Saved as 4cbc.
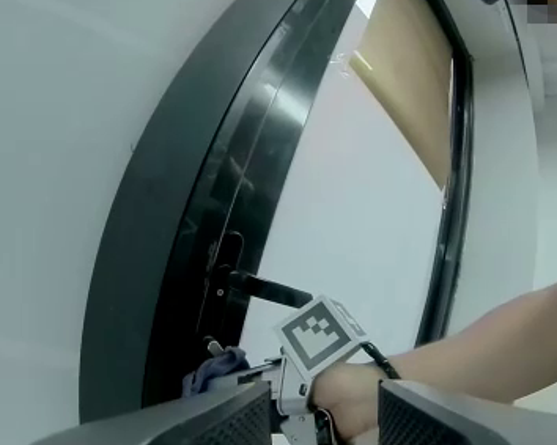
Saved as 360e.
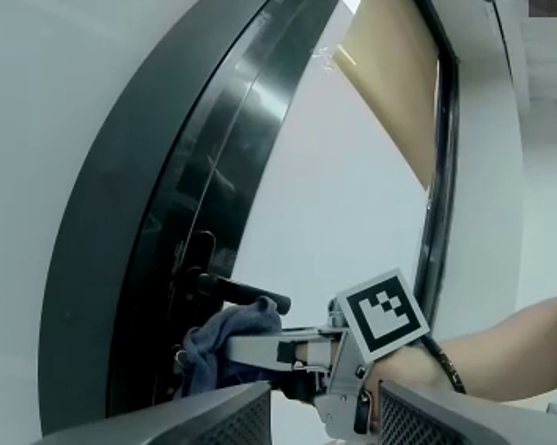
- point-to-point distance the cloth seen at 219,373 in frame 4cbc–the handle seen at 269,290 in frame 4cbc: 11.5 centimeters
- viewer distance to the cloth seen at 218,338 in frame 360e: 20.8 centimeters
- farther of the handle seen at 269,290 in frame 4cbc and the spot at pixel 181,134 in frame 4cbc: The handle seen at 269,290 in frame 4cbc
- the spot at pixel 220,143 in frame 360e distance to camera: 26.4 centimeters
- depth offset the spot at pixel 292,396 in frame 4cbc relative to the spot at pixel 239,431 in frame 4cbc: 12.7 centimeters
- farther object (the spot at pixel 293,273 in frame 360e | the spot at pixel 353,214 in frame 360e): The spot at pixel 353,214 in frame 360e
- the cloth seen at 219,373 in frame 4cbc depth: 23.8 centimeters
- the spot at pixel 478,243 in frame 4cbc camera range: 70.9 centimeters
